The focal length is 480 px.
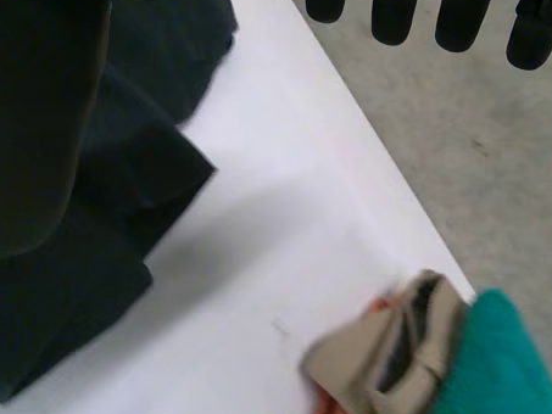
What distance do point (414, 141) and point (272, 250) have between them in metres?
0.35

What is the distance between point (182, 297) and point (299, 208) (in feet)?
0.53

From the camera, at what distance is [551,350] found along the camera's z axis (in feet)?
2.18

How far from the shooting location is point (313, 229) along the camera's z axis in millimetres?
441

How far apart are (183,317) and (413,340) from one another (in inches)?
6.35

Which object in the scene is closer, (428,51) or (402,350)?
(402,350)

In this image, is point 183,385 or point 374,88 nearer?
point 183,385

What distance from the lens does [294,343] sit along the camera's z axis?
14.02 inches

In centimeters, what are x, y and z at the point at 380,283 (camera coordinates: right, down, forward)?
(10.7, 7.8, 48.3)

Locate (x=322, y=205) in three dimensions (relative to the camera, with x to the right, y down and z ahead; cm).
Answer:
(4.6, -0.2, 47.1)

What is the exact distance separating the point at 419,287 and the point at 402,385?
0.10 m

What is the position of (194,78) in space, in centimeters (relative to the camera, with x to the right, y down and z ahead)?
(-6.6, -10.5, 40.0)

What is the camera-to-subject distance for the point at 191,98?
395mm

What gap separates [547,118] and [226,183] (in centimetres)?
42.3

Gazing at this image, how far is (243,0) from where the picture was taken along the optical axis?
572 mm

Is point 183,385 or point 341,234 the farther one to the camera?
point 341,234

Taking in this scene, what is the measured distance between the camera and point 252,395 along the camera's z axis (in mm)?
310

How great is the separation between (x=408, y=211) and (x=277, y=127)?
242mm

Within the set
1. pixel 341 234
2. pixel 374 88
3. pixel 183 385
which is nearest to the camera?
pixel 183 385

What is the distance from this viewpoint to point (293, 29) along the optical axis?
2.057 feet

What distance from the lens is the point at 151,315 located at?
0.29 metres

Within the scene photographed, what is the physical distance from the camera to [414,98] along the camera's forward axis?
2.069 feet

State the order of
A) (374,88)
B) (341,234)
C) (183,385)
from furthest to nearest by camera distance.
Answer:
(374,88), (341,234), (183,385)
